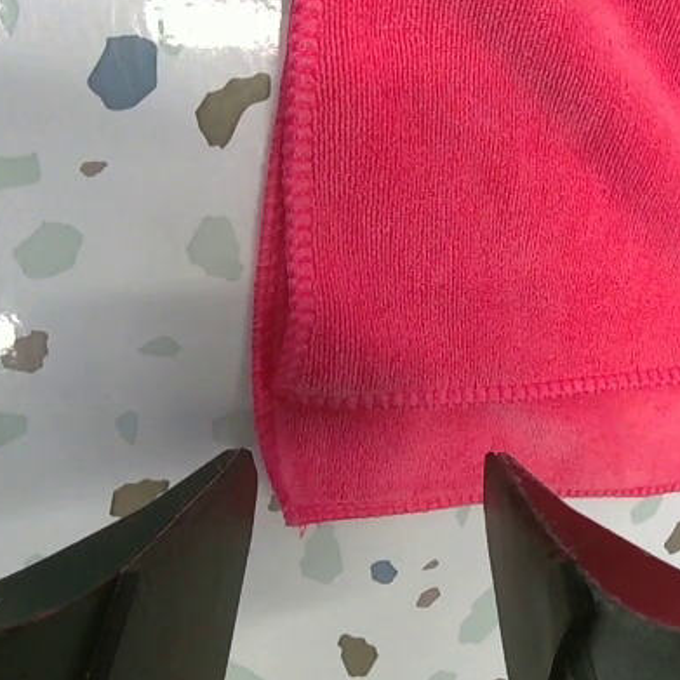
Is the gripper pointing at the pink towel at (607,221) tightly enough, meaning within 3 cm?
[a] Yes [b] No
b
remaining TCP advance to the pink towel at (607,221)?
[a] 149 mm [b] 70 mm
b
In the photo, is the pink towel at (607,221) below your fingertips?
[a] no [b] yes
a
